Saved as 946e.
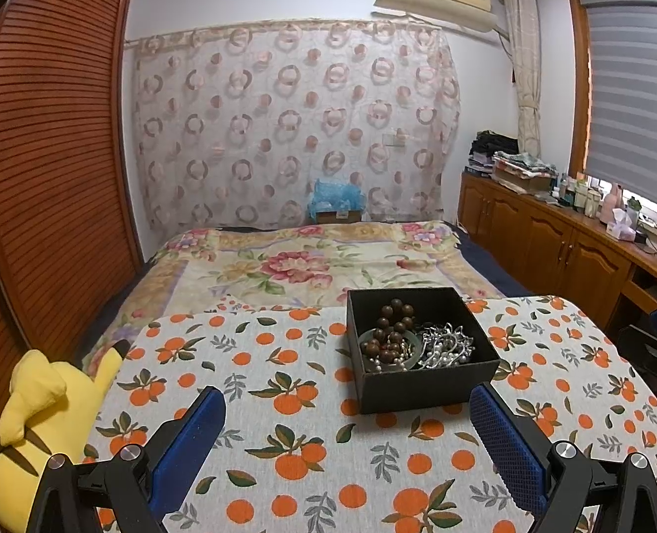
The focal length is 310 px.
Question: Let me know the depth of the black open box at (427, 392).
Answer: About 24 cm.

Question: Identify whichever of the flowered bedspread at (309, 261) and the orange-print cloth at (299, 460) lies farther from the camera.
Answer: The flowered bedspread.

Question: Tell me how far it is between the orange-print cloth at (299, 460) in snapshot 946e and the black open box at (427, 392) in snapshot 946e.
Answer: About 13 cm.

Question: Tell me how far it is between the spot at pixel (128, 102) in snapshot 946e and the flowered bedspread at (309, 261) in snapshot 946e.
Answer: About 183 cm.

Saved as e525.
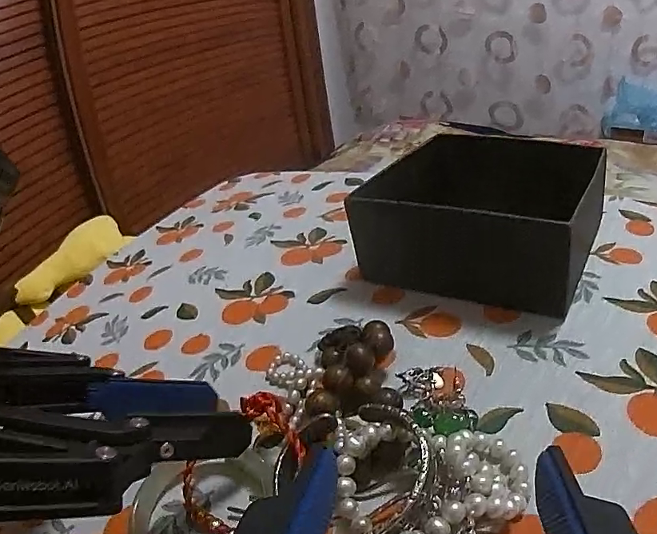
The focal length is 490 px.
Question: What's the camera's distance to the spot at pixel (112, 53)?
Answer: About 88 cm.

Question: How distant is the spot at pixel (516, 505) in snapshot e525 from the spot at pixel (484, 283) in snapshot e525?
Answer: About 13 cm.

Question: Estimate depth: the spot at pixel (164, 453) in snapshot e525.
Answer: About 15 cm.

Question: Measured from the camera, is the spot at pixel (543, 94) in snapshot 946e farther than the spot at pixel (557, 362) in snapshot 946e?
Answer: Yep.

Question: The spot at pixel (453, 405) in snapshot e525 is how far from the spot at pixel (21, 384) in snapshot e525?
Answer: About 19 cm.

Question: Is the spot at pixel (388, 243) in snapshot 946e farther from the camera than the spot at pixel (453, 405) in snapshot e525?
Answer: Yep.

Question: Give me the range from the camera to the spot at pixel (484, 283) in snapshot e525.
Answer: About 25 cm.

